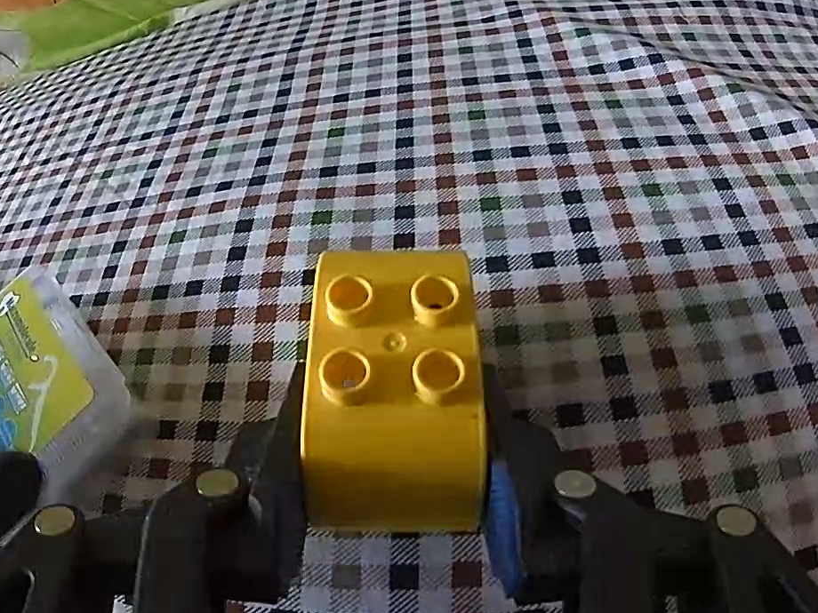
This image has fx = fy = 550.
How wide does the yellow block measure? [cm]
Approx. 3.1 centimetres.
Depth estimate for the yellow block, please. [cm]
Approx. 8.9 centimetres.
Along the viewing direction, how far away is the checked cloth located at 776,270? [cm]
Approx. 13.6 centimetres.
